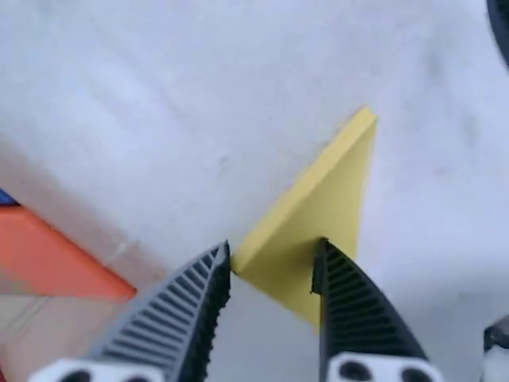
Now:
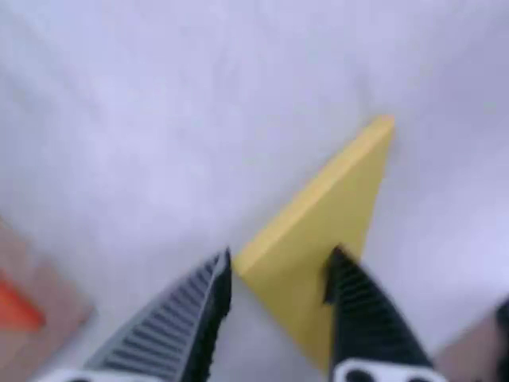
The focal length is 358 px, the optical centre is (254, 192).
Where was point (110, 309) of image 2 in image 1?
hidden
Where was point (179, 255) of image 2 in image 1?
hidden
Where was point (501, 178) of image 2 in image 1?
out of view
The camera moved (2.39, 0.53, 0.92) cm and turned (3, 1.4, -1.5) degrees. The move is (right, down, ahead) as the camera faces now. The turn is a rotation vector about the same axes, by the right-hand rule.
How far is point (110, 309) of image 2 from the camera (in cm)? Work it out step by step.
Match in image 1: hidden, so can't triangulate
Depth by eye: about 13.2 cm
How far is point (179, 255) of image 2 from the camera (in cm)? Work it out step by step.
Match in image 1: hidden, so can't triangulate
Depth by eye: about 12.6 cm
